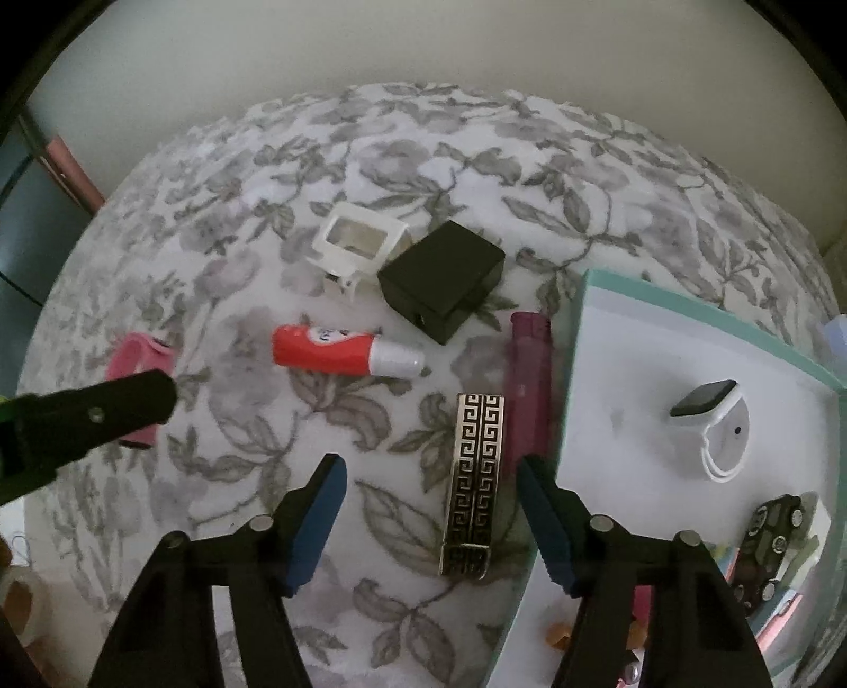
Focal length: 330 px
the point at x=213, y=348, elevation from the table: 0.0 centimetres
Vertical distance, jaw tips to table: 1.5 centimetres
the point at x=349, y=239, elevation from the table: 2.3 centimetres
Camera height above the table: 14.9 centimetres
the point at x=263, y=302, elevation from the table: 0.0 centimetres
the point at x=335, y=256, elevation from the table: 2.1 centimetres
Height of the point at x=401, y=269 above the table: 2.7 centimetres
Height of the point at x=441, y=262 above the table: 2.6 centimetres
